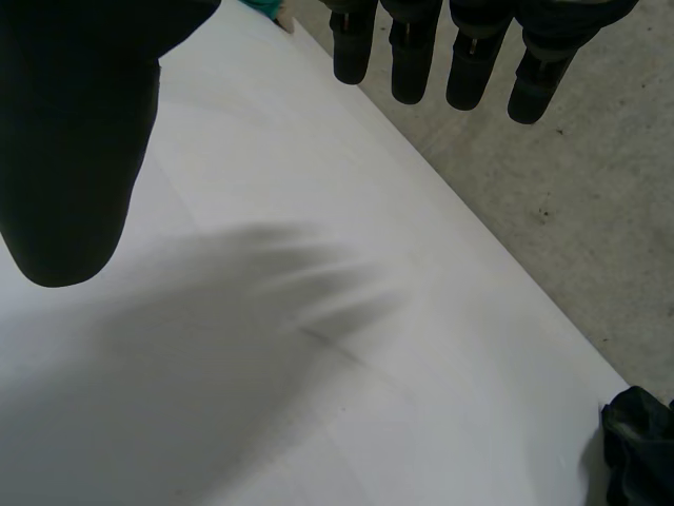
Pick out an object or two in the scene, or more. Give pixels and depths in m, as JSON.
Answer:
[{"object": "white tabletop", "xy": [317, 348], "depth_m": 0.207}]

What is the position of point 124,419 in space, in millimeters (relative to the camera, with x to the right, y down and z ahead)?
(-66, 53, 130)

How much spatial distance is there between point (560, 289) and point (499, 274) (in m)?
0.162

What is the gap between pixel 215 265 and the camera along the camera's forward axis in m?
0.201

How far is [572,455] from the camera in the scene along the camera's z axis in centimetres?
30.2

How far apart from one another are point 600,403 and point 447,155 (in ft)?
1.367

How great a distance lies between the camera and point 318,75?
0.615 metres

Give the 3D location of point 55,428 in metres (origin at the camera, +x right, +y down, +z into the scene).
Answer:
(-0.078, 0.050, 0.116)

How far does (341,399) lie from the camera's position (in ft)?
0.636

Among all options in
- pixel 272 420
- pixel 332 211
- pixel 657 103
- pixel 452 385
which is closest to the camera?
pixel 272 420

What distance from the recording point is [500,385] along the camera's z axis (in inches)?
12.04

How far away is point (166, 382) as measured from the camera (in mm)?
147

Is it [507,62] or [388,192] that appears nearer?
[388,192]

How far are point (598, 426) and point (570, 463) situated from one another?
0.110 metres

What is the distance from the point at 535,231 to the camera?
0.620m

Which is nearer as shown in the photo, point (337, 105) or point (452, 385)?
point (452, 385)

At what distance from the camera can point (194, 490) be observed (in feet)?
0.418

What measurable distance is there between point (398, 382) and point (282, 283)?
84mm
